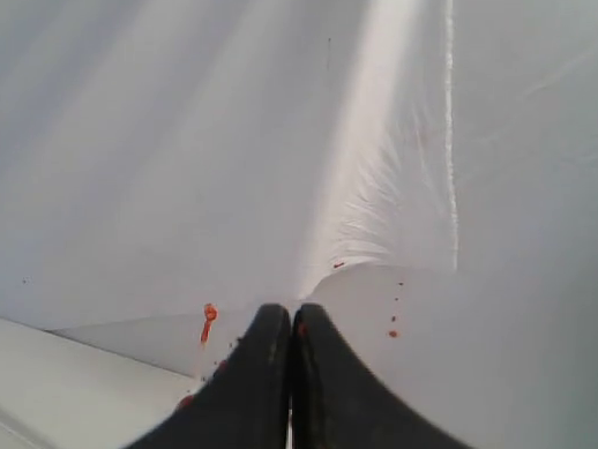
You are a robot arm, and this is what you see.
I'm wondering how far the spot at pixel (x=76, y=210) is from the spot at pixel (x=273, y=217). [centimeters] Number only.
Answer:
27.9
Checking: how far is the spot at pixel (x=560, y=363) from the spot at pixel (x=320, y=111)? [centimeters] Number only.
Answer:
39.7
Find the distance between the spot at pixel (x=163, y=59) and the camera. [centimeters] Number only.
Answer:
69.8
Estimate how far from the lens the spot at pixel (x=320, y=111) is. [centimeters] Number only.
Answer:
64.7
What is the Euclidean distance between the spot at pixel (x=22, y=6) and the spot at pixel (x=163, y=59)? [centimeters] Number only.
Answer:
20.8
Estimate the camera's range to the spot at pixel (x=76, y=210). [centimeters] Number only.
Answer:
77.0
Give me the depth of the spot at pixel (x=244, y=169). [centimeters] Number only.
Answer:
69.6
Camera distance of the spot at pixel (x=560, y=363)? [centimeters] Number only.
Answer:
66.7
